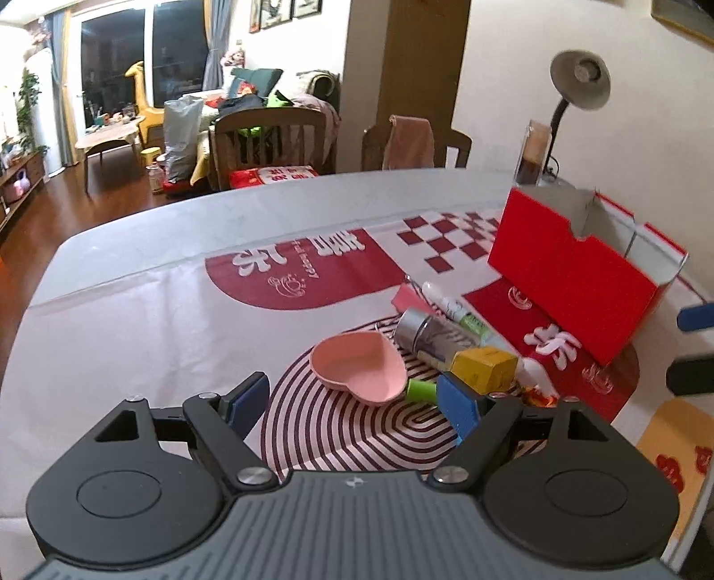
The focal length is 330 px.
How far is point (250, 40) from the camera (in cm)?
309.4
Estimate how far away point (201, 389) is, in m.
0.24
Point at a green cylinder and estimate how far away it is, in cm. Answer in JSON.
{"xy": [420, 391], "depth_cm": 23.3}
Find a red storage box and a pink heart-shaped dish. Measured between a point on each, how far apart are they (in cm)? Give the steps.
Red storage box: at (574, 250), depth ≈ 28.6 cm
Pink heart-shaped dish: at (363, 363), depth ≈ 27.2 cm
Difference across the image ≈ 24.2 cm
Depth difference = 28.6 - 27.2 = 1.4 cm
Distance = √(difference across the image² + depth difference²) = √(24.2² + 1.4²) = 24.2 cm
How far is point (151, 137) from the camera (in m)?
3.36
